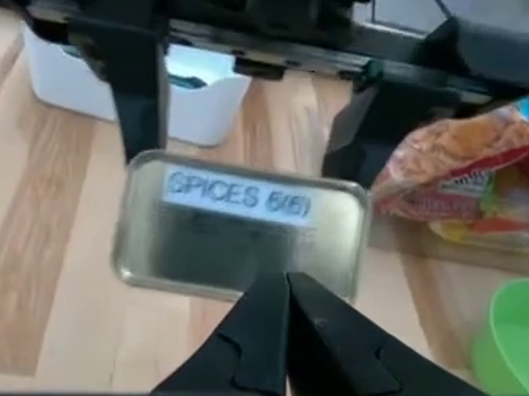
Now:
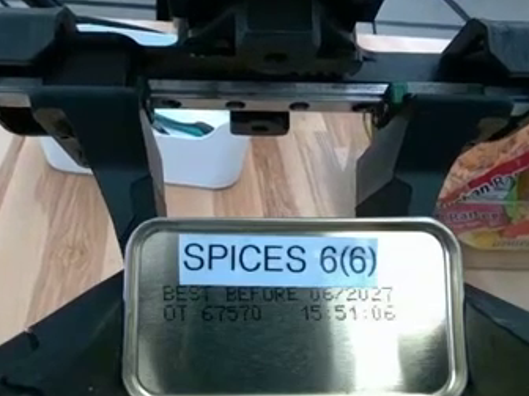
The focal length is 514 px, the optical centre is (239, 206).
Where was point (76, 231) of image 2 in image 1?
[55, 165]
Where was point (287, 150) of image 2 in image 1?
[276, 119]
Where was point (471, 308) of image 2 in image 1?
on the gripper
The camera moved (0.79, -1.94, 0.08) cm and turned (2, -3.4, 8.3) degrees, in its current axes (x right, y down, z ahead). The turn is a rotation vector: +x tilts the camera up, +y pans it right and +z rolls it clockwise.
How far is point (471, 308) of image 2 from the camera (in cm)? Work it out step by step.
Same point in image 1: it moves with the camera, so can't triangulate
Depth: about 8.5 cm
